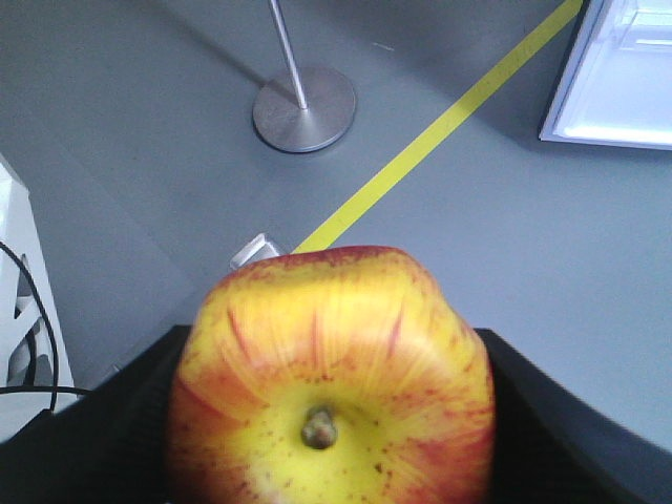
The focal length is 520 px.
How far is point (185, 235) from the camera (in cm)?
129.9
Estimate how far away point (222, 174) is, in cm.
136.7
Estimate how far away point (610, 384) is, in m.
1.03
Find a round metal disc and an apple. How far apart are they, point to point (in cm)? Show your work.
Round metal disc: pixel (295, 130), depth ≈ 136.5 cm
Apple: pixel (332, 383), depth ≈ 9.4 cm
Difference across the image ≈ 32.0 cm
Depth difference = 136.5 − 9.4 = 127.1 cm
Total distance = √(difference across the image² + depth difference²) = √(32.0² + 127.1²) = 131.1 cm
